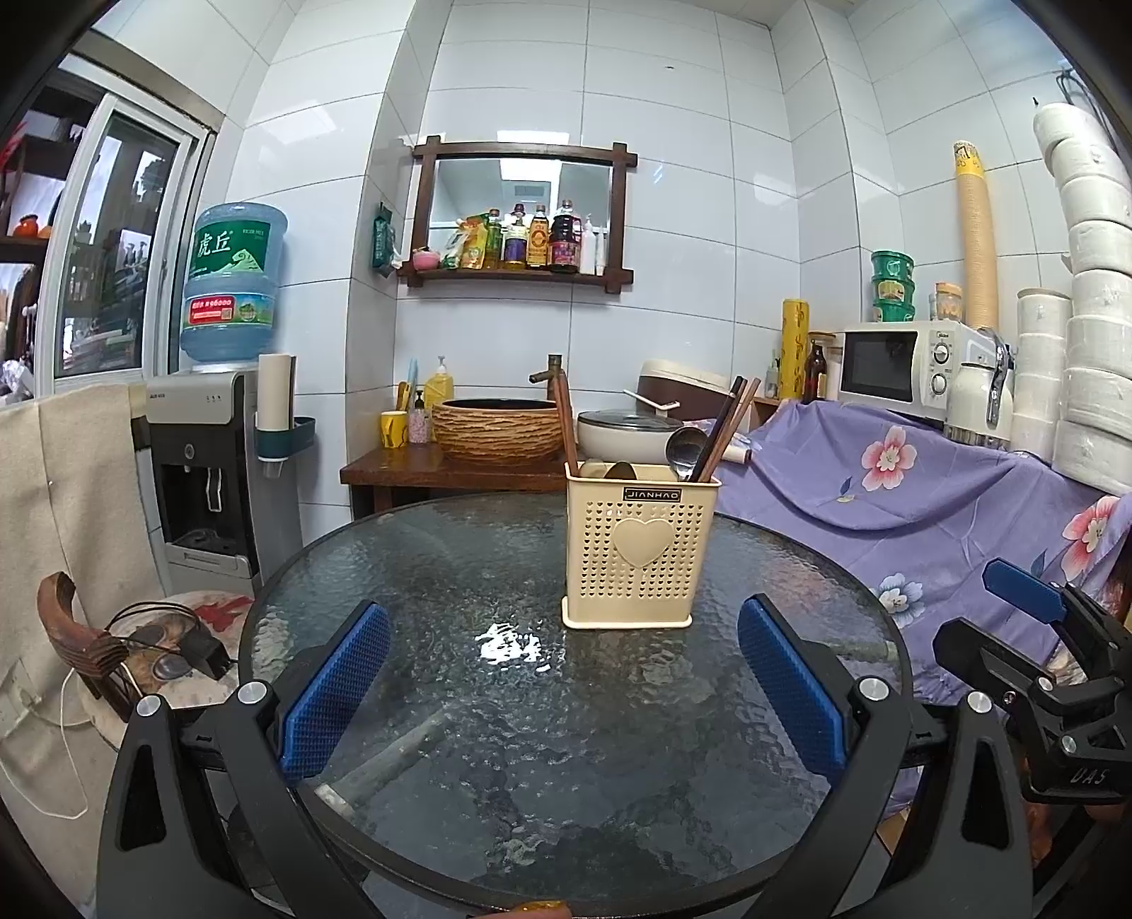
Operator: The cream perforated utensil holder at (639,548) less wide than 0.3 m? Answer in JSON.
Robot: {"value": true}
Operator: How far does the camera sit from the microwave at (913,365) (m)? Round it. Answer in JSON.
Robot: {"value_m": 0.79}
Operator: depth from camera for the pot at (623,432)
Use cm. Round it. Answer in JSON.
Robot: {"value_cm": 103}
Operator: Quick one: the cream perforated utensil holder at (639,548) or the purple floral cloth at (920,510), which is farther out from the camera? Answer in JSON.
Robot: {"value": "purple floral cloth"}
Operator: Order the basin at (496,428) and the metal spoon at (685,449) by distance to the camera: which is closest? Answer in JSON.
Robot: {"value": "metal spoon"}
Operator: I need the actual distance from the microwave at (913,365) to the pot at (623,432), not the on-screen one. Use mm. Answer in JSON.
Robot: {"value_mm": 779}
